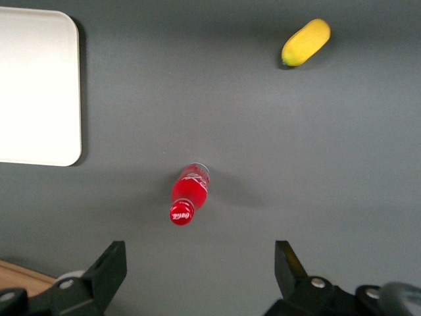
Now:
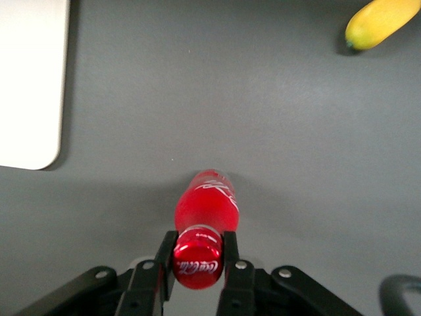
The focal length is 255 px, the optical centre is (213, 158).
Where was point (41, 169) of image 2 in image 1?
[70, 165]
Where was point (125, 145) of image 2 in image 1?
[129, 144]
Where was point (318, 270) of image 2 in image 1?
[273, 224]
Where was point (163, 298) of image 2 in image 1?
on the gripper
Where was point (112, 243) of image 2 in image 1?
[125, 215]
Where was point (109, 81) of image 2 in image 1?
[113, 98]
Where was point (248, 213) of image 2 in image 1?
[221, 187]
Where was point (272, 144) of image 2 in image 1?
[235, 137]
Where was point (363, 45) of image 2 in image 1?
[293, 64]
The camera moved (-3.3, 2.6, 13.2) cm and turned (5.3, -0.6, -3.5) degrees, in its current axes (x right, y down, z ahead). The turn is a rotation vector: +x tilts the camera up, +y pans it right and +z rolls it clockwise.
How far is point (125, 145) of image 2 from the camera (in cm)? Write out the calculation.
In image 1: (129, 144)
Lens distortion: small
Without the rotation = (129, 144) rotated by (-5.3, 0.6, 3.5) degrees = (132, 163)
Parallax in y = 163 − 145 = 18 px
Pixels from centre = 163 − 158 = 5 px
Depth = (focal length × move down − pixels from centre × move ahead) ÷ parallax = (255 × 2.6 − 5 × 13.2) ÷ 18 = (663 − 66) ÷ 18 = 597 ÷ 18 = 33.2 cm
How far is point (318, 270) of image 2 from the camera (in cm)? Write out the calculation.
In image 1: (273, 224)
Lens distortion: small
Without the rotation = (273, 224) rotated by (-5.3, 0.6, 3.5) degrees = (273, 254)
Parallax in x = 273 − 318 = -45 px
Pixels from centre = 273 − 213 = 60 px
Depth = (focal length × move right − pixels from centre × move ahead) ÷ parallax = (255 × (-3.3) − 60 × 13.2) ÷ (-45) = (-841.5 − 792) ÷ (-45) = -1633.5 ÷ (-45) = 36.3 cm
